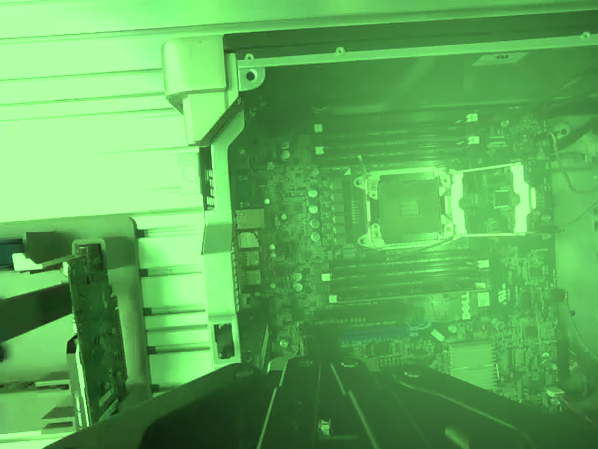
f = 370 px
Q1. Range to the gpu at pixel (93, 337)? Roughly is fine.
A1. Roughly 12 in from the viewpoint.

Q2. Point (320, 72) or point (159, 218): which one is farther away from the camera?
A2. Point (159, 218) is the farther one.

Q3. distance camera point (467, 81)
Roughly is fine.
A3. 11 in, roughly.

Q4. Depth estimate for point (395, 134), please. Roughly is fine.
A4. 14 in.

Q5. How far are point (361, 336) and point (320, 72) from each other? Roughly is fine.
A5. It's about 10 in.

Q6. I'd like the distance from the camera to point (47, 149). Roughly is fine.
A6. Point (47, 149) sits about 14 in away.

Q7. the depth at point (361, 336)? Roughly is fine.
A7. Maybe 14 in.

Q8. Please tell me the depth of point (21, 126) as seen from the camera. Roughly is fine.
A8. The depth is 14 in.

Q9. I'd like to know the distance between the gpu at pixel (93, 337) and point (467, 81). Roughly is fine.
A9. About 14 in apart.

